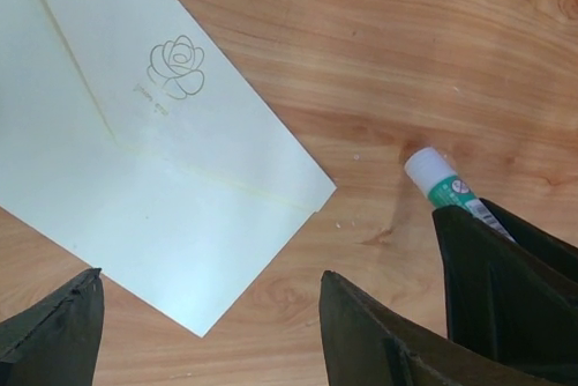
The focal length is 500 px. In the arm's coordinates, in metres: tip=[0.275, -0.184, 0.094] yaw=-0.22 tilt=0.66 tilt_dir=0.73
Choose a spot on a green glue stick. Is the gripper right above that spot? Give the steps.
Green glue stick: at (435, 178)
Going straight down, the gripper lands at: (129, 194)
Error right in the image ≈ 0.157 m
Error up in the image ≈ -0.003 m
Image right, in the arm's axes = (cos(yaw), sin(yaw)) = (cos(-0.22), sin(-0.22)) = (0.976, -0.218)
Image up, in the arm's axes = (-sin(yaw), cos(yaw)) = (0.218, 0.976)
Move = error right * image right + error up * image up = 0.157 * (0.976, -0.218) + (-0.003) * (0.218, 0.976) = (0.153, -0.037) m
Goal = tip + move = (0.275, -0.184) + (0.153, -0.037) = (0.428, -0.221) m
Length of the move = sqrt(0.153^2 + (-0.037)^2) = 0.157 m
Lined up (within 0.02 m)? 0.157 >= 0.02, so no
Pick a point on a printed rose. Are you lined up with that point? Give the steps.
Printed rose: at (174, 72)
Going straight down, the gripper lands at: (129, 194)
Error right in the image ≈ 0.021 m
Error up in the image ≈ 0.052 m
Image right, in the arm's axes = (cos(yaw), sin(yaw)) = (cos(-0.22), sin(-0.22)) = (0.976, -0.218)
Image up, in the arm's axes = (-sin(yaw), cos(yaw)) = (0.218, 0.976)
Move = error right * image right + error up * image up = 0.021 * (0.976, -0.218) + 0.052 * (0.218, 0.976) = (0.032, 0.046) m
Goal = tip + move = (0.275, -0.184) + (0.032, 0.046) = (0.307, -0.138) m
Length of the move = sqrt(0.032^2 + 0.046^2) = 0.056 m
Lined up (within 0.02 m)? 0.056 >= 0.02, so no
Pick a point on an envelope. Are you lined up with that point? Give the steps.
Envelope: at (17, 51)
Going straight down, the gripper lands at: (129, 194)
Error right in the image ≈ -0.041 m
Error up in the image ≈ 0.060 m
Image right, in the arm's axes = (cos(yaw), sin(yaw)) = (cos(-0.22), sin(-0.22)) = (0.976, -0.218)
Image up, in the arm's axes = (-sin(yaw), cos(yaw)) = (0.218, 0.976)
Move = error right * image right + error up * image up = -0.041 * (0.976, -0.218) + 0.060 * (0.218, 0.976) = (-0.027, 0.067) m
Goal = tip + move = (0.275, -0.184) + (-0.027, 0.067) = (0.248, -0.117) m
Length of the move = sqrt((-0.027)^2 + 0.067^2) = 0.072 m
Lined up (within 0.02 m)? 0.072 >= 0.02, so no
